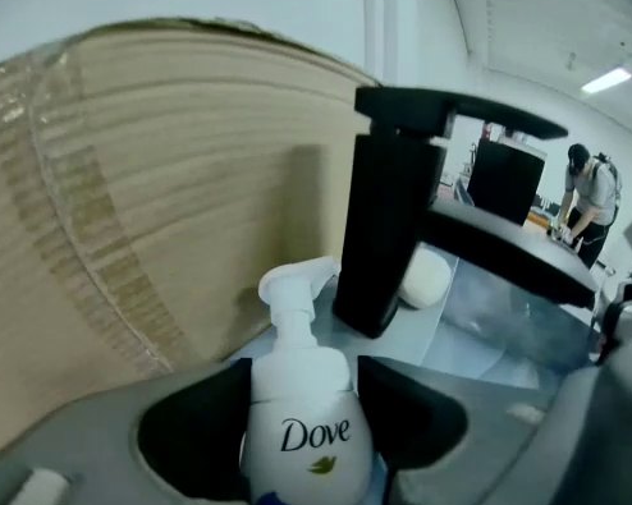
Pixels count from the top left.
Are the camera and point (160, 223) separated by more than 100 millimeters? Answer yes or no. no
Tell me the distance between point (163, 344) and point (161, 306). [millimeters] Somewhere around 28 millimeters.
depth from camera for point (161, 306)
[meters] Its depth is about 0.082 meters.
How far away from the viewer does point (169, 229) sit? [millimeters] 75 millimeters.
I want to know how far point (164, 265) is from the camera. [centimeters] That's 7.8 centimeters.
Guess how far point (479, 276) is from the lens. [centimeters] Estimated at 27.1 centimeters.
